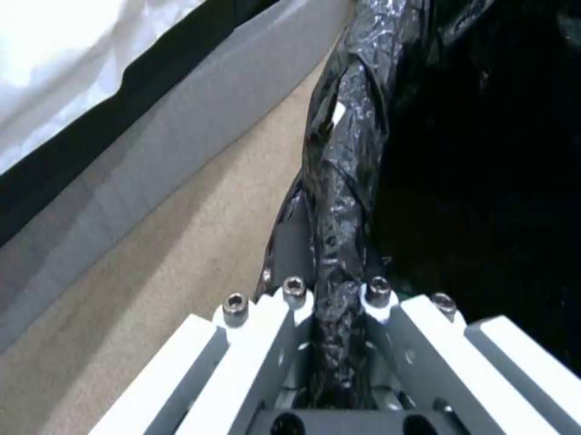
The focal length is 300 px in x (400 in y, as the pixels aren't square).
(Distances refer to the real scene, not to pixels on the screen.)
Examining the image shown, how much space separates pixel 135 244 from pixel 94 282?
0.277ft

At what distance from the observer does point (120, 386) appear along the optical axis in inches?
17.82

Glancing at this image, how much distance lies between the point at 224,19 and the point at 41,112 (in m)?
0.38

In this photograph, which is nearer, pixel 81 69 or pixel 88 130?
pixel 81 69

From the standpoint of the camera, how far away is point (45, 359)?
0.47 metres

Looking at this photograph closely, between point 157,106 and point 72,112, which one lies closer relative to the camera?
point 72,112

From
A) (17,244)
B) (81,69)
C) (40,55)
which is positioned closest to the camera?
(40,55)

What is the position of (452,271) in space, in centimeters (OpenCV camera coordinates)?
(12.4, 3.1, 22.4)

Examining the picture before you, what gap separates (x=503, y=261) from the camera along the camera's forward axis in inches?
8.48

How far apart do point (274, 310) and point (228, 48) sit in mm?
620

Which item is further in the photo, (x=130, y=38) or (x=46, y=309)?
(x=46, y=309)

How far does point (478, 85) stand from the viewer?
0.595 feet

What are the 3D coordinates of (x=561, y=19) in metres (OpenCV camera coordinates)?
(0.153, -0.083, 0.165)

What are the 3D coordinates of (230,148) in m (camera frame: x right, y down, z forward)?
(-0.147, -0.127, 0.729)

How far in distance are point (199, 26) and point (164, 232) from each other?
1.000 ft

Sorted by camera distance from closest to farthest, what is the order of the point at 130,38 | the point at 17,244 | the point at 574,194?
the point at 574,194 → the point at 130,38 → the point at 17,244

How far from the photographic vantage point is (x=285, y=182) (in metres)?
0.67

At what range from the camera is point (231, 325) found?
0.09 meters

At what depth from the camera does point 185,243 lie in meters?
0.59

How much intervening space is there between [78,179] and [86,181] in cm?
1.4

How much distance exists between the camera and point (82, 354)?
474 mm

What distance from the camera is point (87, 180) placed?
18.62 inches

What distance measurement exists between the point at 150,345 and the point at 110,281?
0.447 ft
